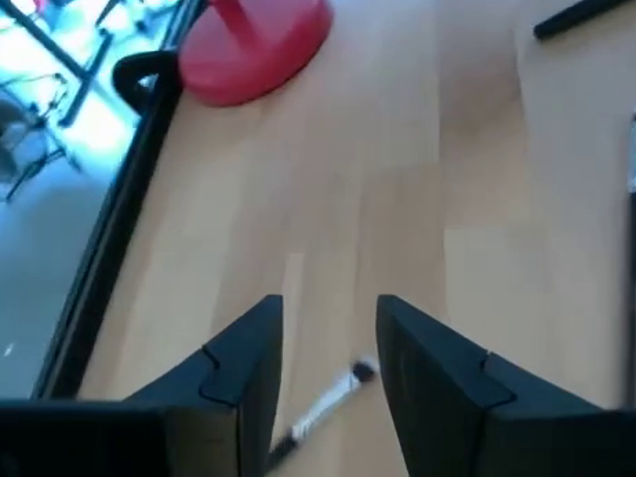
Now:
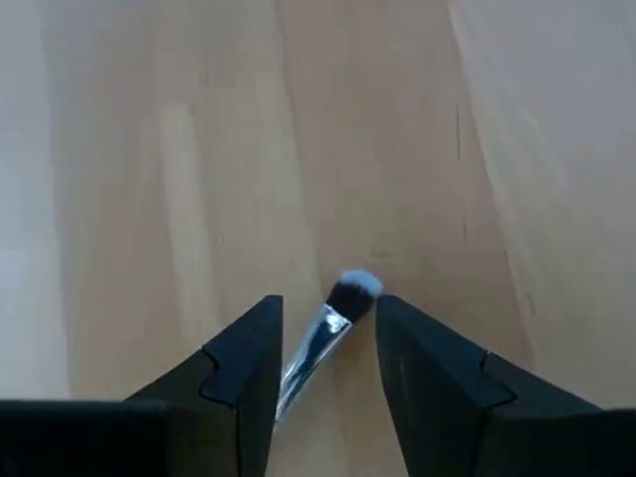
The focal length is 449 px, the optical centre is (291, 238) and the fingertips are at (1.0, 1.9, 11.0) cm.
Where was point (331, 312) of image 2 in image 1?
[351, 376]
